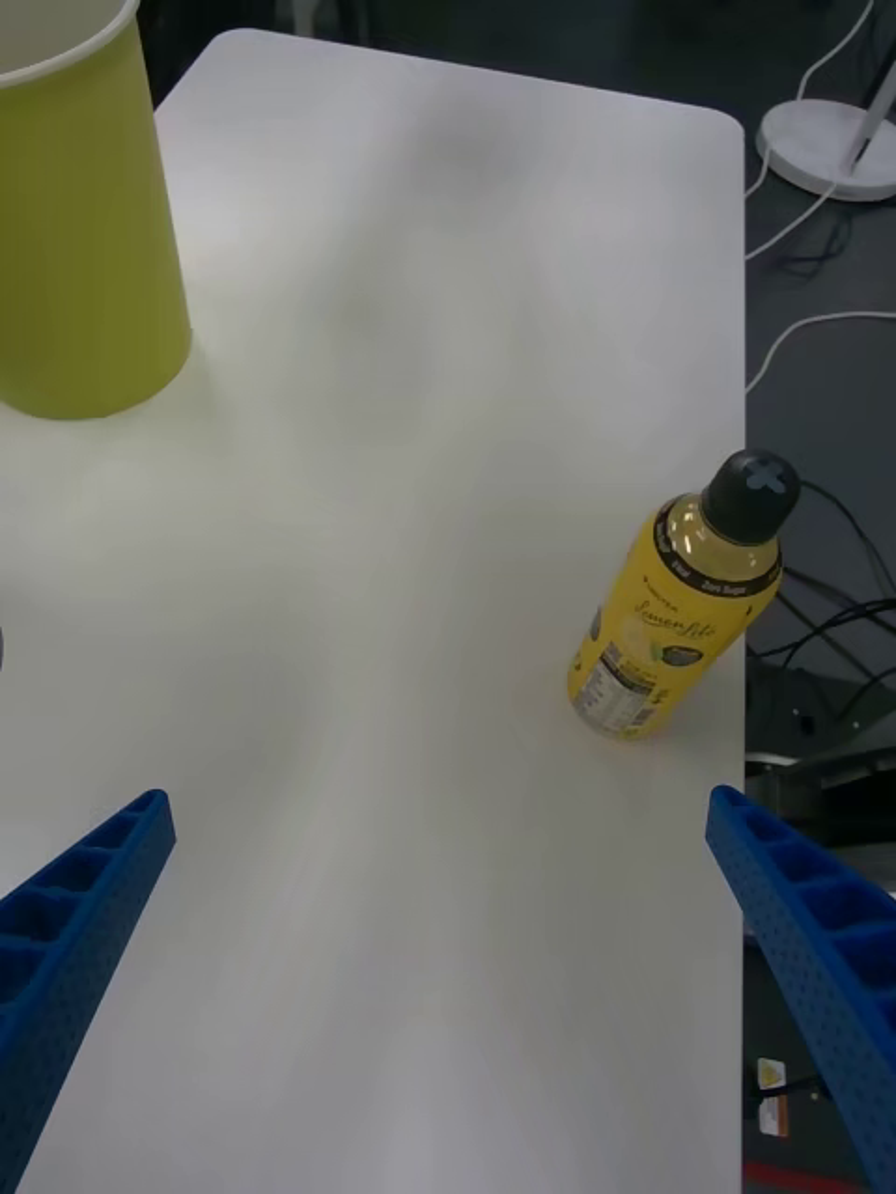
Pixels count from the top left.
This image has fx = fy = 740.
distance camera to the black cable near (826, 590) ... 1388 mm
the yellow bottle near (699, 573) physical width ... 59 mm
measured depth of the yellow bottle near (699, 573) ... 295 mm
